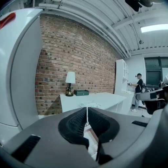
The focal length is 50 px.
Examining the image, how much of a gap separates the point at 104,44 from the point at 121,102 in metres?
1.906

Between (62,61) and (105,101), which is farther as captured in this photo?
(62,61)

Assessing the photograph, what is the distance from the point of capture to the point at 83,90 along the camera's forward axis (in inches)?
42.89

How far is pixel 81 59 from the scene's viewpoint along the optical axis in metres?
1.002

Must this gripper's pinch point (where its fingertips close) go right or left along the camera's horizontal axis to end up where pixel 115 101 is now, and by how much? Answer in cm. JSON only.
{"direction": "right", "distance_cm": 48.7}

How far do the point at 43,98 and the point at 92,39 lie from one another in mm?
1776

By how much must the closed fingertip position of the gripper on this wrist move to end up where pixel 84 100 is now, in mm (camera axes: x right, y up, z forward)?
(-5, -180, 551)

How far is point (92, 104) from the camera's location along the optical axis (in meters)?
0.446

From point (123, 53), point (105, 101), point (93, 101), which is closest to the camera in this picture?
point (93, 101)

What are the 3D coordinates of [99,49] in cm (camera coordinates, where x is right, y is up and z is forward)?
(46.7, 103.3, 126.9)

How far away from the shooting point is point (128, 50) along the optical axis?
158.7 centimetres

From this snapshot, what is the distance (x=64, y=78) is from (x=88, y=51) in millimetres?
854

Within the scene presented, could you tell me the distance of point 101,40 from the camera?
1.284 meters

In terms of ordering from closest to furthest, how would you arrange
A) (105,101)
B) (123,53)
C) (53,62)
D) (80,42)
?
(105,101)
(53,62)
(80,42)
(123,53)

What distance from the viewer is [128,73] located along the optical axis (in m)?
2.192

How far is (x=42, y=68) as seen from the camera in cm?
66.3

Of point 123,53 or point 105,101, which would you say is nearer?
point 105,101

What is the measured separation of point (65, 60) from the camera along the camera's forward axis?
0.844 meters

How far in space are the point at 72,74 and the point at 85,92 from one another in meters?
0.415

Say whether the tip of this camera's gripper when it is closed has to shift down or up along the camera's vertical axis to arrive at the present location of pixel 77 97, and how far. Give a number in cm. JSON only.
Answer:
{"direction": "down", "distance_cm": 16.5}

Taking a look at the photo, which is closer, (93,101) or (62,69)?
(93,101)

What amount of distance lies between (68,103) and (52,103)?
0.484m

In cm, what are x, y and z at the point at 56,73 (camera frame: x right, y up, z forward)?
(-47.2, 17.6, 79.2)

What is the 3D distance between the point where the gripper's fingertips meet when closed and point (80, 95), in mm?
785

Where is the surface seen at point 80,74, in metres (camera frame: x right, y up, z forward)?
(-0.073, 0.196, 1.025)

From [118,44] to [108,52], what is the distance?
688 millimetres

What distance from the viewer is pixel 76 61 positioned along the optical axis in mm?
950
